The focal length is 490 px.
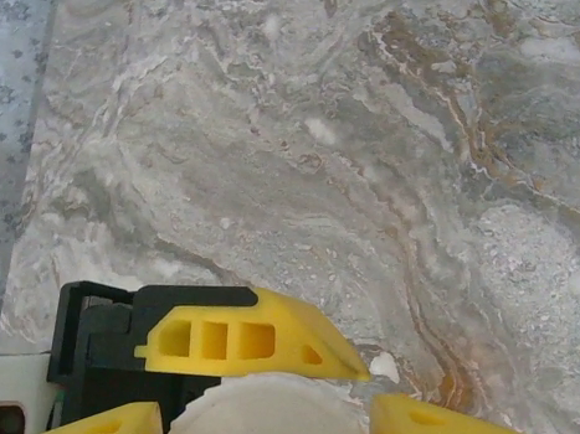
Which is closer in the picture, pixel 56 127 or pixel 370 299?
pixel 370 299

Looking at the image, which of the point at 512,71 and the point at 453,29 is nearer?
the point at 512,71

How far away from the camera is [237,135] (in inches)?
16.72

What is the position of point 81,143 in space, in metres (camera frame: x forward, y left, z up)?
(0.557, 0.244, 0.087)

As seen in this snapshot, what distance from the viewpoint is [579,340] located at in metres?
0.270

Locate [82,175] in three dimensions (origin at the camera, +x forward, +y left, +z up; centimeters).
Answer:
(54.8, 24.0, 4.8)

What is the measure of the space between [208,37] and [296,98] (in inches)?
5.08

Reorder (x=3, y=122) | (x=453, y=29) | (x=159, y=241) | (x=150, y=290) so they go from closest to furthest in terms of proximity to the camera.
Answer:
1. (x=150, y=290)
2. (x=453, y=29)
3. (x=159, y=241)
4. (x=3, y=122)

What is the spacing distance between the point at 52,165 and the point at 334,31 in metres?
0.394

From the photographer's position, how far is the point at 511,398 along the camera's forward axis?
0.931ft

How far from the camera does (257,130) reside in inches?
16.27

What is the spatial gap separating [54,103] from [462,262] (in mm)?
530

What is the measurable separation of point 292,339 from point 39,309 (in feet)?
1.756

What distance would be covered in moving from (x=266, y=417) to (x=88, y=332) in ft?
0.287

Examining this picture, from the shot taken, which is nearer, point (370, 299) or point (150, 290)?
point (150, 290)

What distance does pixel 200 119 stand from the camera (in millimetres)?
453

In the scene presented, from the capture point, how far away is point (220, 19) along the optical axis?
0.454 metres

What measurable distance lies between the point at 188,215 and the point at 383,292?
20.0 centimetres

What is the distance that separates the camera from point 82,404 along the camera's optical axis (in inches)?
5.61

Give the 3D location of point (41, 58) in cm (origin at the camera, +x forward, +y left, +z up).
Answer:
(67.9, 35.5, 22.7)

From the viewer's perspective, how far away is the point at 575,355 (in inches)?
10.63

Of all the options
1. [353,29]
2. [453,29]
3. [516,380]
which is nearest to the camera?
[516,380]

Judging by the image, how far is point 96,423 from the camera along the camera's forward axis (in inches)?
3.05
